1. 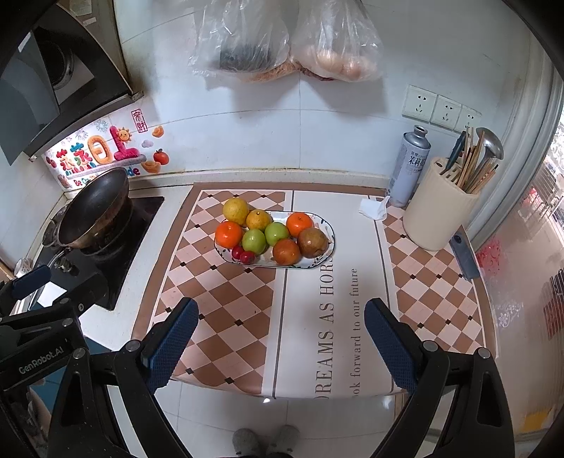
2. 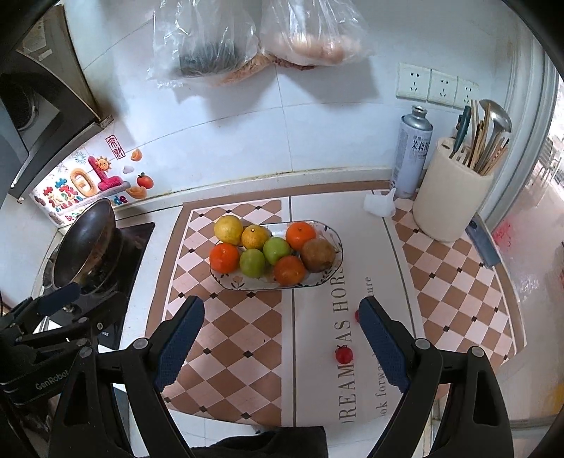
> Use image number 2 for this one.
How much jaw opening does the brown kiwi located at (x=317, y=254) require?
65 mm.
